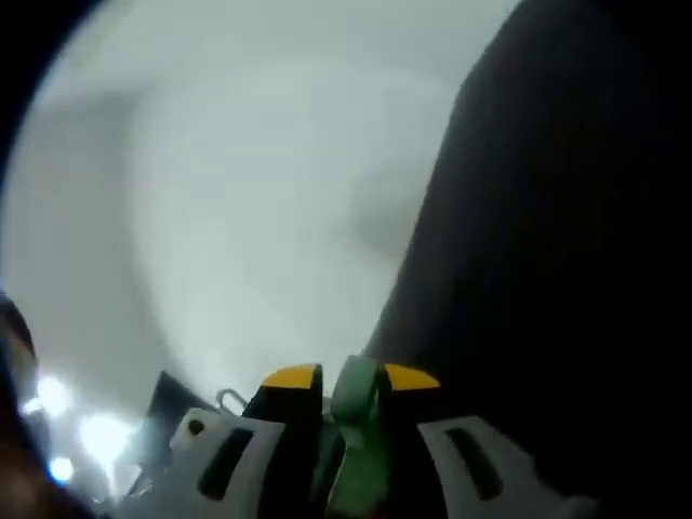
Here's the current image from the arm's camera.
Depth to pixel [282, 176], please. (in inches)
26.1 inches.
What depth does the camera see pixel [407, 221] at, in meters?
0.631 meters.
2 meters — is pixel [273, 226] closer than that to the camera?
Yes.
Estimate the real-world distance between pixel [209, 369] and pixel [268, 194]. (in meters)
1.531 meters.
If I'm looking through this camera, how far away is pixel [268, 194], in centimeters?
70.1 centimeters.
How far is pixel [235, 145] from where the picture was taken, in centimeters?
64.9 centimeters.
